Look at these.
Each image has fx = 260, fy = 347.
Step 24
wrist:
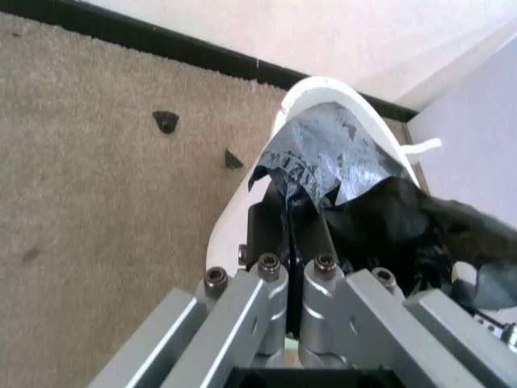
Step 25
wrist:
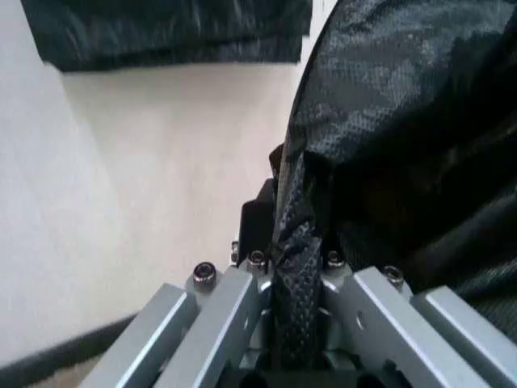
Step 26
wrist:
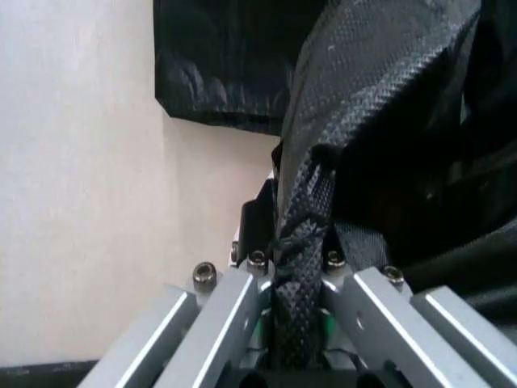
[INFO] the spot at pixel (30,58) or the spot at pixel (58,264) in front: The spot at pixel (30,58)
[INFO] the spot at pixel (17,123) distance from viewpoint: 0.306 m
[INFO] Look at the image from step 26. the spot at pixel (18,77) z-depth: 0.290 m
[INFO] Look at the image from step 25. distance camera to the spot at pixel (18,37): 0.280 m
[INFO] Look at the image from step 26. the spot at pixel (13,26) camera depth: 0.273 m
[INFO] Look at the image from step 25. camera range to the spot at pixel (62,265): 0.407 m
